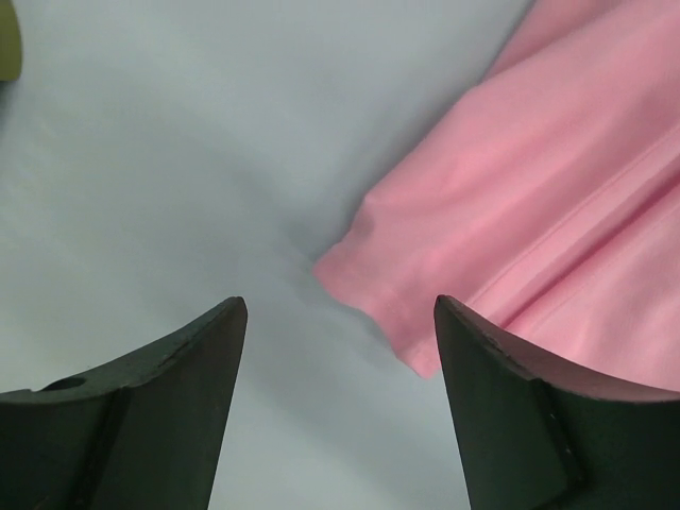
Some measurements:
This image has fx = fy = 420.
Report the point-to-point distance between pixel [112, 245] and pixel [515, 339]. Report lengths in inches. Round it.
10 in.

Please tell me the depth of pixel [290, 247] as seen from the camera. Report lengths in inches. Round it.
9 in.

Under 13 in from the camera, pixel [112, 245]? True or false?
True.

